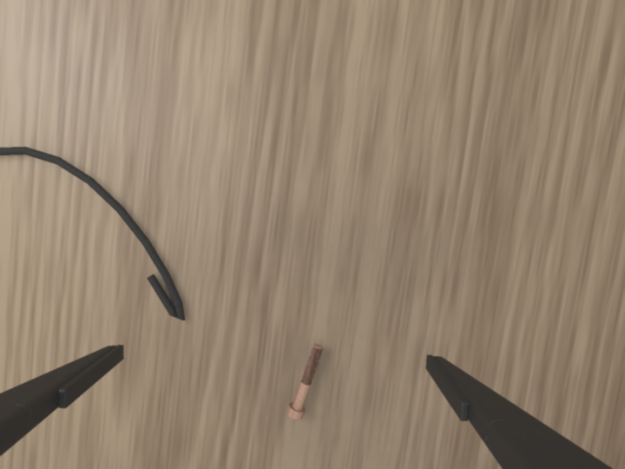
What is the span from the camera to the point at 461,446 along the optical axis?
0.19 metres

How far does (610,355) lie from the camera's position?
0.18 metres

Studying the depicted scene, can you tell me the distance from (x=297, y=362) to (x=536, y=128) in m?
0.15

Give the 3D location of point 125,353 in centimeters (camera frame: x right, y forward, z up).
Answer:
(-8.5, 18.4, -5.5)

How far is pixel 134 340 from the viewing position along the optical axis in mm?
184

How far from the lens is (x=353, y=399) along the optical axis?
185 millimetres

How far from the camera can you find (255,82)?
0.569 ft

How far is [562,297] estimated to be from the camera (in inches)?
7.09

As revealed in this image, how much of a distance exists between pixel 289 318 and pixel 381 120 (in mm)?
96

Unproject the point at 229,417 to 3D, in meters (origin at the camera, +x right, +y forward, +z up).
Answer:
(-0.038, 0.186, -0.084)

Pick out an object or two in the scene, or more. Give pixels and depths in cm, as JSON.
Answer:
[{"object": "bolt", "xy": [305, 384], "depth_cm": 17.8}]

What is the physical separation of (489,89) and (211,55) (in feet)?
0.39

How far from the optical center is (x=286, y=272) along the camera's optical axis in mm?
180

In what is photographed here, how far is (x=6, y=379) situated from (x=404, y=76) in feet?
0.74

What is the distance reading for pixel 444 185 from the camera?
0.18 m
